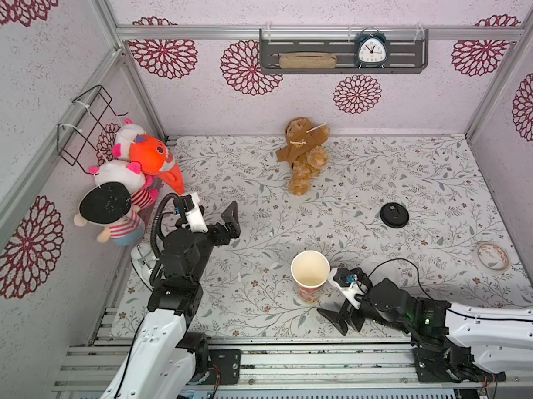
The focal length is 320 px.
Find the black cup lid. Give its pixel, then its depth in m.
(394, 215), 1.007 m
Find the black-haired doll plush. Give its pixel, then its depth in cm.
(111, 205), 78.4 cm
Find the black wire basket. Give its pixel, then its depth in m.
(78, 139), 0.768 m
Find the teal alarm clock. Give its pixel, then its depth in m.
(371, 51), 0.916 m
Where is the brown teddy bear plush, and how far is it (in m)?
(304, 147), 1.091 m
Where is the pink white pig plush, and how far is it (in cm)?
(120, 169), 85.8 cm
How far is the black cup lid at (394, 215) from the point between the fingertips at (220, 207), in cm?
53.0
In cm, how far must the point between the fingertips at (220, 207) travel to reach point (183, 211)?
15.3
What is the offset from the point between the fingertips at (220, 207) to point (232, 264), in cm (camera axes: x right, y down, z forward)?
0.5, 17.6, 11.1
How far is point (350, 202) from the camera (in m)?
1.055
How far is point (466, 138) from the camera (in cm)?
126.6
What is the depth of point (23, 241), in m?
0.657
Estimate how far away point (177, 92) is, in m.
1.117
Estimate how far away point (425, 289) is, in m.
0.874
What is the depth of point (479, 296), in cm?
86.0
